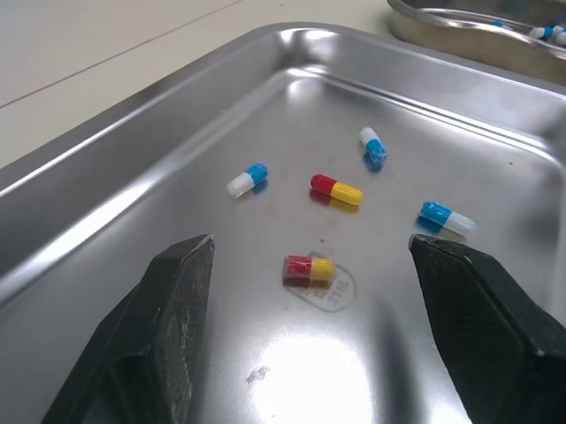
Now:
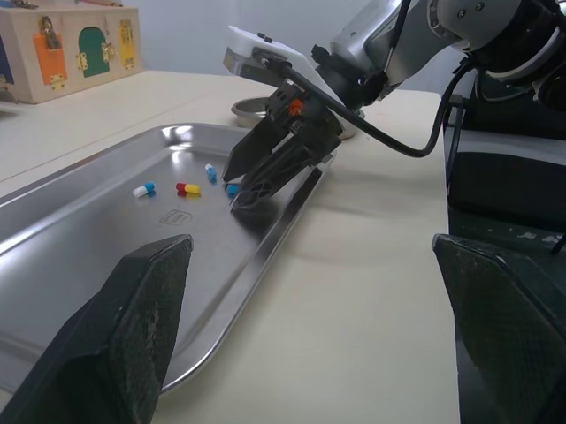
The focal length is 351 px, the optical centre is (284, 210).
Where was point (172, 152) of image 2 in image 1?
[291, 81]
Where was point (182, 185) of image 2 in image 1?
[326, 182]
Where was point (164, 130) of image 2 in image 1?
[282, 33]
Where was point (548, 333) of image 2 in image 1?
on the gripper
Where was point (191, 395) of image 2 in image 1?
out of view
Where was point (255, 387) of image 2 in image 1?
out of view
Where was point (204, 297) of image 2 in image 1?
out of view
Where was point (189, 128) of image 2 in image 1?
[325, 35]
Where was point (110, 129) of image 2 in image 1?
[187, 14]
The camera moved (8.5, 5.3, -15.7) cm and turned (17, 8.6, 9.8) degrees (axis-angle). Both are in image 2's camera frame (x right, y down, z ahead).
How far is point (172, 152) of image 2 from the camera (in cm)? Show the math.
Same point in image 1: (291, 81)
Lens distortion: small
With the camera's turn undone = (291, 81) rotated by (-17, -8.6, -9.8) degrees = (227, 194)
Parallax in x = 227 - 172 = 55 px
Pixels from centre = 227 - 284 = -57 px
Depth = (focal length * move right - pixels from centre * move ahead) / parallax = (351 * 8.5 - (-57) * (-15.7)) / 55 = (2983.5 - 894.9) / 55 = 2088.6 / 55 = 38.0 cm
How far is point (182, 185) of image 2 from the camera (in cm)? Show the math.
Same point in image 1: (326, 182)
Lens distortion: small
With the camera's turn undone = (326, 182) rotated by (-17, -8.6, -9.8) degrees = (277, 285)
Parallax in y = 285 - 185 = 100 px
Pixels from centre = 285 - 210 = 75 px
Depth = (focal length * move down - pixels from centre * move ahead) / parallax = (351 * 5.3 - 75 * (-15.7)) / 100 = (1860.3 - (-1177.5)) / 100 = 3037.8 / 100 = 30.4 cm
